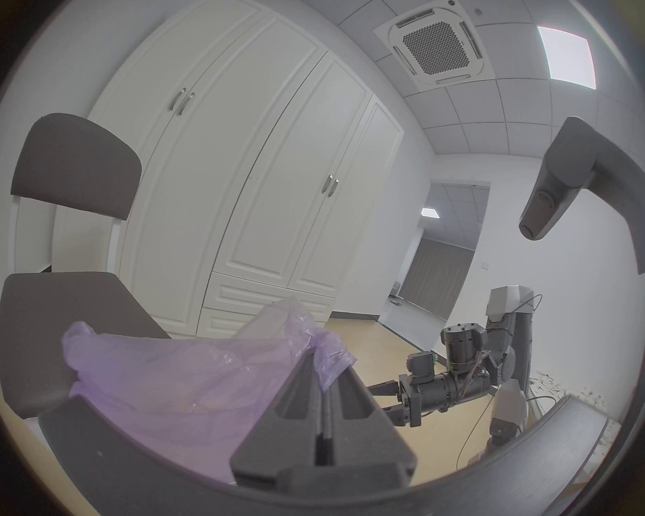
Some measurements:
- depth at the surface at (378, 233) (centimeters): 208.7
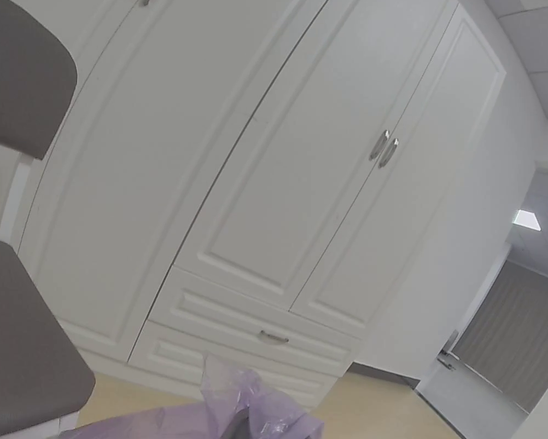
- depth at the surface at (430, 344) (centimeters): 207.7
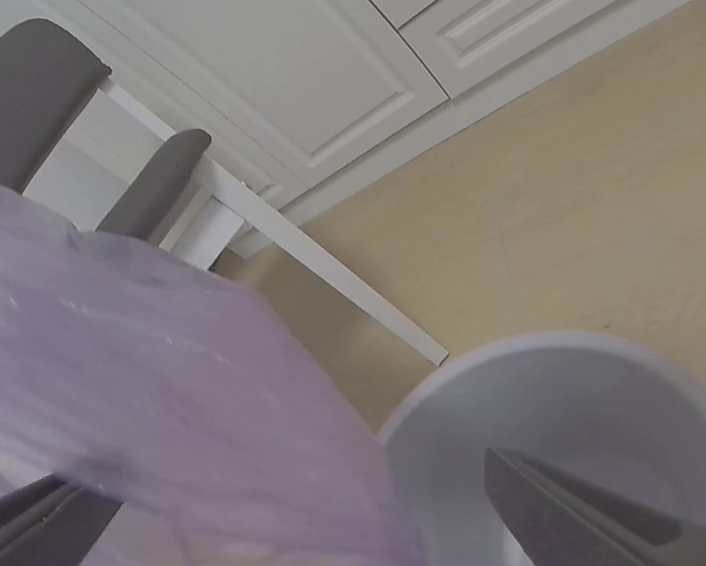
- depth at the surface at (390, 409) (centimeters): 56.4
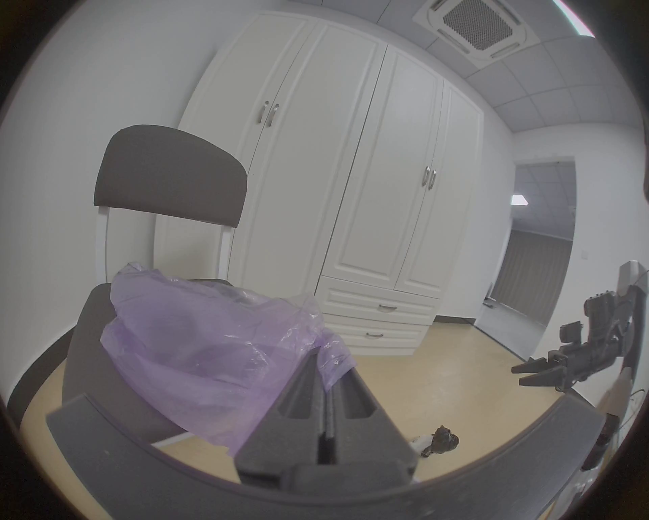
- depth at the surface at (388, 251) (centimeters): 81.0
